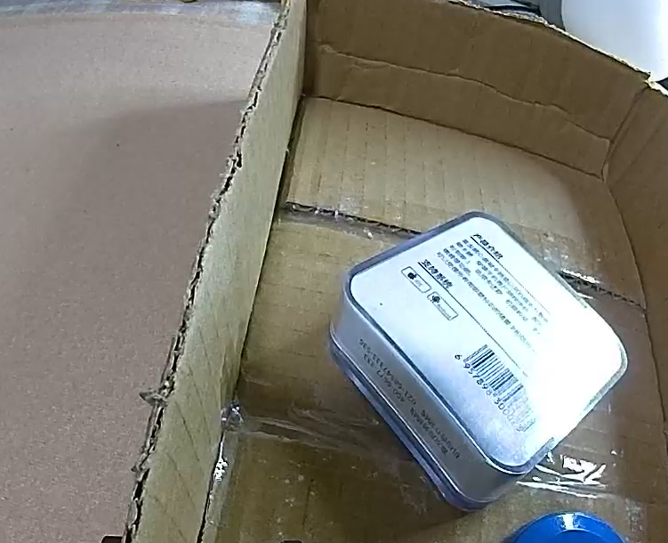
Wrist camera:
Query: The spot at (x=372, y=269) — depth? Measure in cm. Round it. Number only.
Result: 15
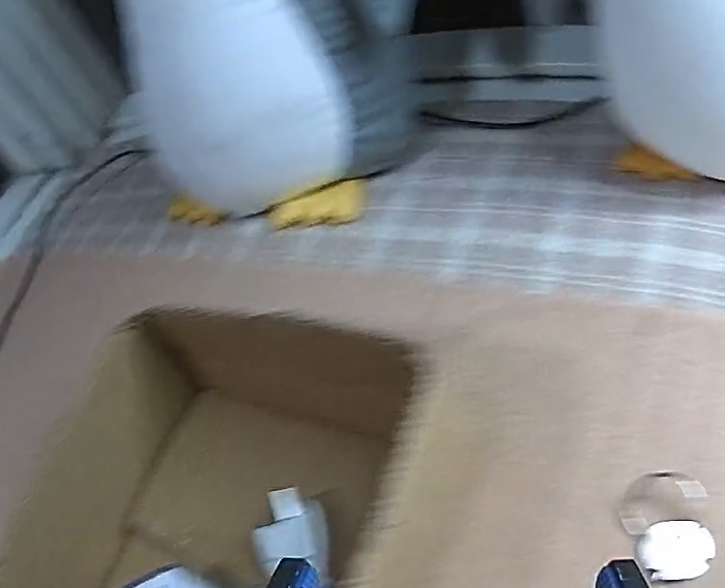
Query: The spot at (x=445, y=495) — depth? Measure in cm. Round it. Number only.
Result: 21
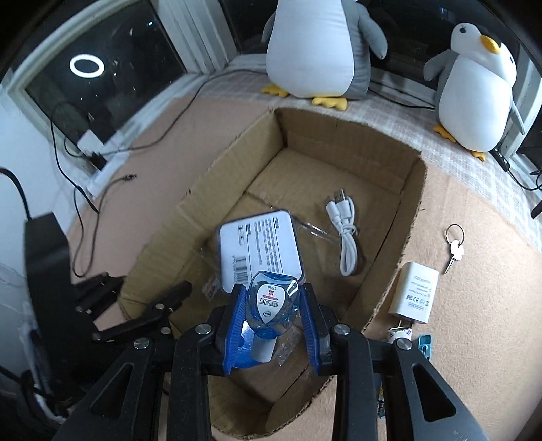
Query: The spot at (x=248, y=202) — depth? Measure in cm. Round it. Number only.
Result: 23
